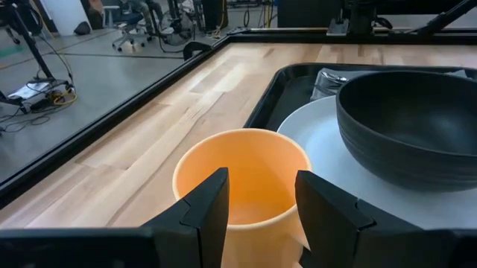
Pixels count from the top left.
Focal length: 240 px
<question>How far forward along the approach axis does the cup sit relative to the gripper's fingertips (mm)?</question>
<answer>78 millimetres.</answer>
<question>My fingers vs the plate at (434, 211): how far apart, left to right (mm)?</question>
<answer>166 millimetres right.</answer>
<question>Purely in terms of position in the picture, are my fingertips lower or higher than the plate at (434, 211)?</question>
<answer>Higher.</answer>
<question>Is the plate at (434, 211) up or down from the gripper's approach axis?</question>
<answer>Down.</answer>
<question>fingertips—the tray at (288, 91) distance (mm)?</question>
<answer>338 millimetres.</answer>
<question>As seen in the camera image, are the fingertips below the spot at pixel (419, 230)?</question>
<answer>No.</answer>
